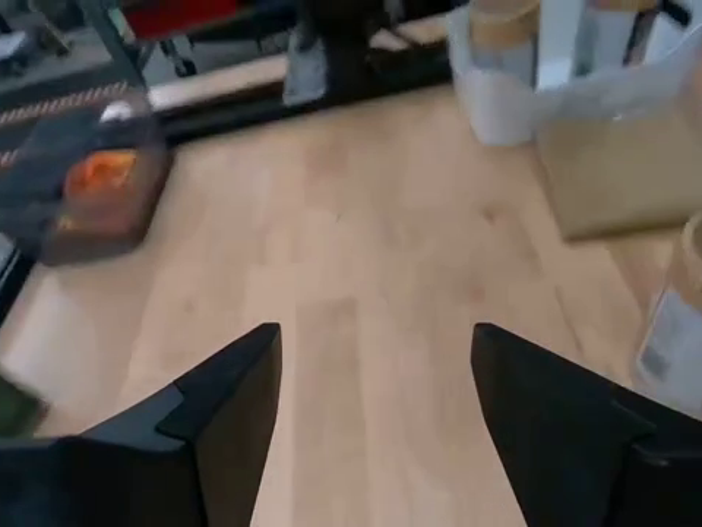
- Is pixel x=75, y=44 at less than 290 cm from the camera?
= no
- What's the depth of pixel x=673, y=113 in this frame, in centimeters? Number only.
= 38.7
- Which object, pixel x=518, y=229 or pixel x=201, y=199, has more distance to the camera?
= pixel x=201, y=199
- Measure pixel x=328, y=109 to pixel x=75, y=44, straight line. Report lengths in centimeters. Number only.
= 419.5
- I'd like the distance from the camera to pixel x=328, y=109. Report lengths in centimeters. Number only.
= 56.8
- distance from pixel x=673, y=113 to pixel x=518, y=229, in centimeters? Number only.
= 15.6
- How far away does pixel x=446, y=335 sit from the point where this was shot, in centimeters? Number only.
= 33.4
